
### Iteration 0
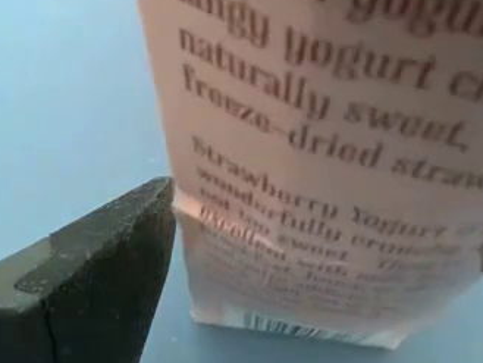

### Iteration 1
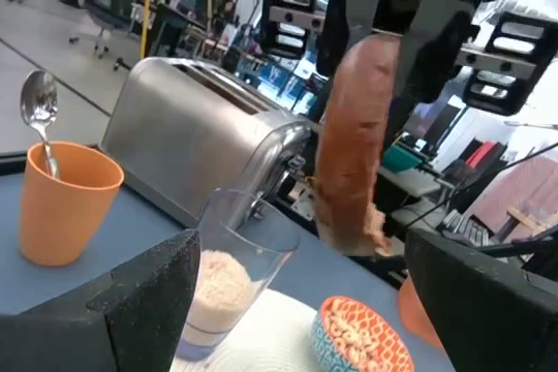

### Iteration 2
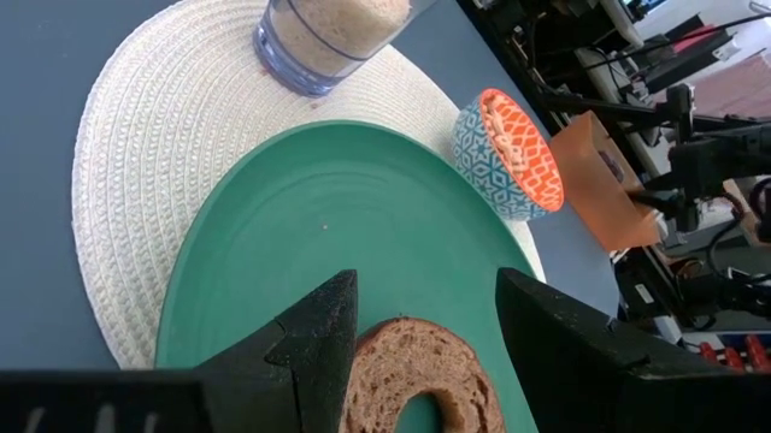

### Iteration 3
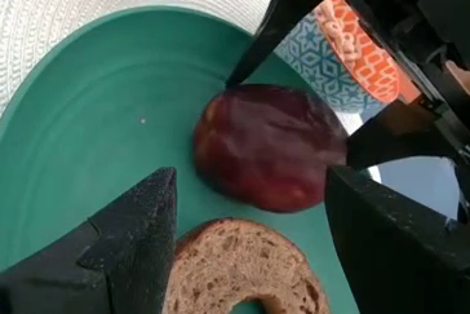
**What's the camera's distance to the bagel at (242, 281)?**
0.188 m

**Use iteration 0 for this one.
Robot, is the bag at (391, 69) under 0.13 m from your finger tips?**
yes

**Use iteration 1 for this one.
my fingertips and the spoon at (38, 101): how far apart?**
0.306 m

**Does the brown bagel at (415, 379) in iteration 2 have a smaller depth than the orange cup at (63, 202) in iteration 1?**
yes

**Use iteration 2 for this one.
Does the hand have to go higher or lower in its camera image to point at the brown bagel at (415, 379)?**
down

